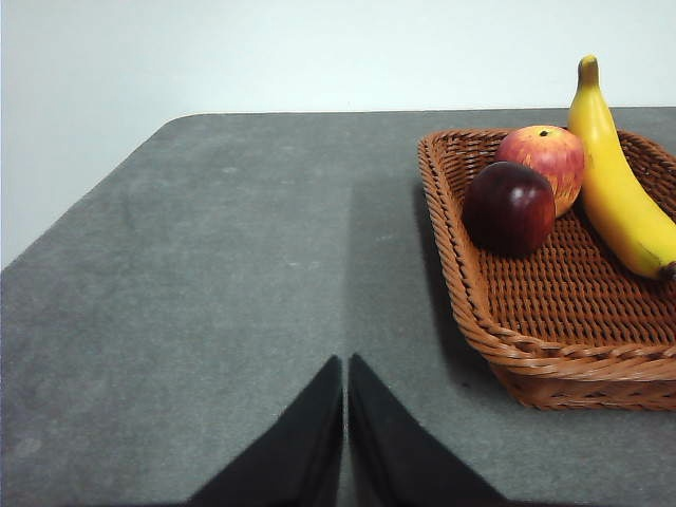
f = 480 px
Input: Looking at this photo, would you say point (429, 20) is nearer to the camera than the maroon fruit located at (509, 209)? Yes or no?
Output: No
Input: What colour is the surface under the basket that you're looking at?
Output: Dark grey
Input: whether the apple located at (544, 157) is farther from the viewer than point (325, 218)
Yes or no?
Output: No
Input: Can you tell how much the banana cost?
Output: No, I can't tell its price from what I see.
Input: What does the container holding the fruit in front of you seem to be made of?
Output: It seems to be made of woven wicker.
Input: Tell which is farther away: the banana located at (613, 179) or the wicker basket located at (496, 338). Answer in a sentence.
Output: The banana is the more distant one.
